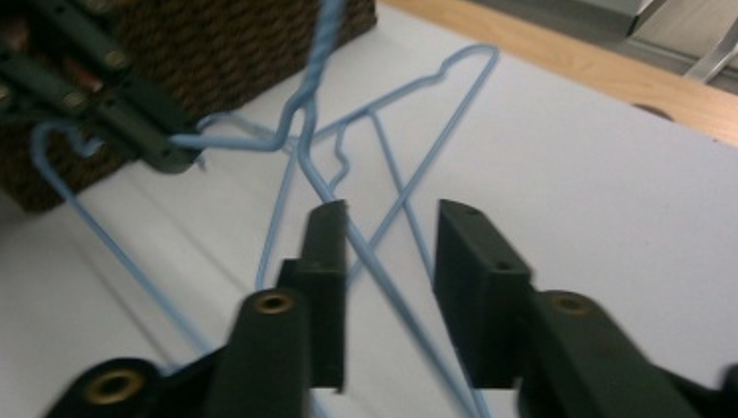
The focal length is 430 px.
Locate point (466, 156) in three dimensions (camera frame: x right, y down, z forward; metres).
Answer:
(0.076, -0.041, 0.341)

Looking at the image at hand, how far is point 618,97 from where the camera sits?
16.01 inches

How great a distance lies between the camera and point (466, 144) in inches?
13.69

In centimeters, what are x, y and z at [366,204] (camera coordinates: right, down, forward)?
(-0.3, -0.3, 31.5)

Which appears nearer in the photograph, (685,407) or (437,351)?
(685,407)

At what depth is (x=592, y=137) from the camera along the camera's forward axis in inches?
13.66

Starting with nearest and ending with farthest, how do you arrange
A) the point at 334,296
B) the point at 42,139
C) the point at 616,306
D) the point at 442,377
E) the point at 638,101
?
the point at 334,296 < the point at 442,377 < the point at 616,306 < the point at 42,139 < the point at 638,101

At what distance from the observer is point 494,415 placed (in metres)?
0.222

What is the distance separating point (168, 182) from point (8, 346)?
150mm

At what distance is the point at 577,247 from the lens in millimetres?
284

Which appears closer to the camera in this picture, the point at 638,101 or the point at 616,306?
the point at 616,306

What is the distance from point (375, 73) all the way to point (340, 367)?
37.3cm

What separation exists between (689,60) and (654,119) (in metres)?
1.419

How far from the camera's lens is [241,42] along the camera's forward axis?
1.186ft

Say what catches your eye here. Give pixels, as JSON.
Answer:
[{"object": "blue wire", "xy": [399, 298]}]

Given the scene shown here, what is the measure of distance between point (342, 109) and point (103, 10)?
22.9cm

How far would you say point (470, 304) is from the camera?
0.260ft

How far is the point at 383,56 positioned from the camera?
1.417 ft
